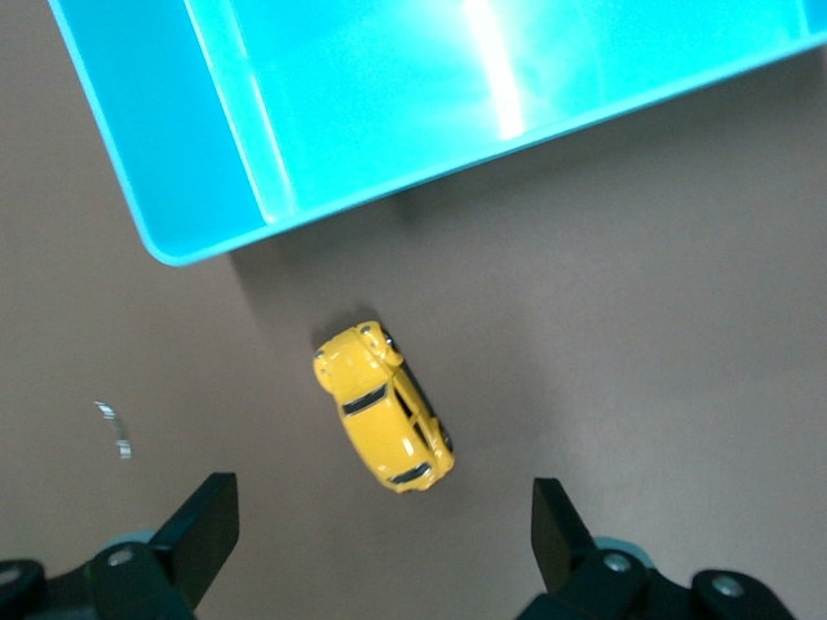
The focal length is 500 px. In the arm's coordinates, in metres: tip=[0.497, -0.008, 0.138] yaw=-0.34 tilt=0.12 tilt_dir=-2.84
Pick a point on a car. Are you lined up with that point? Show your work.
Car: at (384, 424)
Where the gripper would land: (423, 379)
Error right in the image ~ -0.019 m
Error up in the image ~ -0.014 m
Image right, in the arm's axes = (cos(yaw), sin(yaw)) = (cos(-0.34), sin(-0.34)) = (0.943, -0.333)
Image up, in the arm's axes = (-sin(yaw), cos(yaw)) = (0.333, 0.943)
Move = error right * image right + error up * image up = -0.019 * (0.943, -0.333) + (-0.014) * (0.333, 0.943) = (-0.023, -0.007) m
Target = tip + move = (0.497, -0.008) + (-0.023, -0.007) = (0.474, -0.015) m
Length of the move = sqrt((-0.023)**2 + (-0.007)**2) = 0.024 m
Lined up (within 0.02 m)? 0.024 >= 0.02, so no
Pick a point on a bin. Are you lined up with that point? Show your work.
Bin: at (195, 142)
Where the gripper would land: (423, 379)
Error right in the image ~ -0.108 m
Error up in the image ~ 0.136 m
Image right, in the arm's axes = (cos(yaw), sin(yaw)) = (cos(-0.34), sin(-0.34)) = (0.943, -0.333)
Image up, in the arm's axes = (-sin(yaw), cos(yaw)) = (0.333, 0.943)
Move = error right * image right + error up * image up = -0.108 * (0.943, -0.333) + 0.136 * (0.333, 0.943) = (-0.057, 0.164) m
Target = tip + move = (0.497, -0.008) + (-0.057, 0.164) = (0.440, 0.156) m
Length of the move = sqrt((-0.057)**2 + 0.164**2) = 0.174 m
Lined up (within 0.02 m)? 0.174 >= 0.02, so no
